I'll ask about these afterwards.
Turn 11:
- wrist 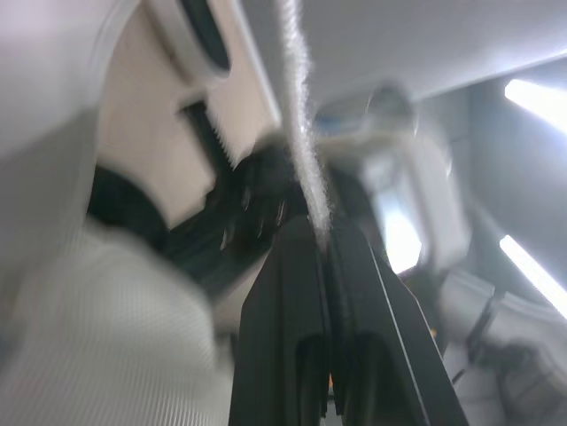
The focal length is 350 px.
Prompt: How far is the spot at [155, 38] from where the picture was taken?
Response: about 9.7 in

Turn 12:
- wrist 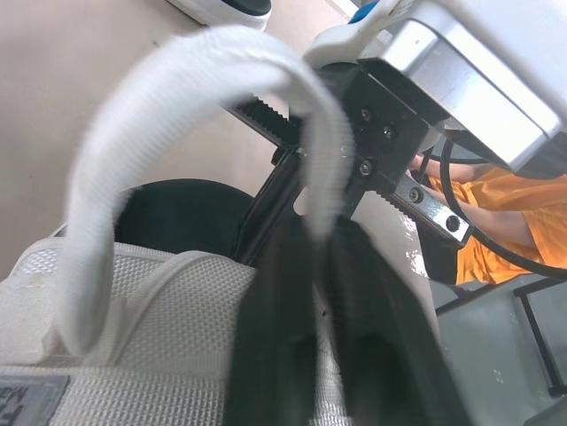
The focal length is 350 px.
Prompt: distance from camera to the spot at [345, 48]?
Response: about 4.5 in

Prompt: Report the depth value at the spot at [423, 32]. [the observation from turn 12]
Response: about 3.0 in

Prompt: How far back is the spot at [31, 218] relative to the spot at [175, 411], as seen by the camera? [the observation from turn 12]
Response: about 1.8 in

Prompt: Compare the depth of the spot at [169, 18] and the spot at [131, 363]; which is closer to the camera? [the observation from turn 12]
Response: the spot at [131, 363]

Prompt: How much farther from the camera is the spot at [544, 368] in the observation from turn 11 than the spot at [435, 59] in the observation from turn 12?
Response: 8.8 in

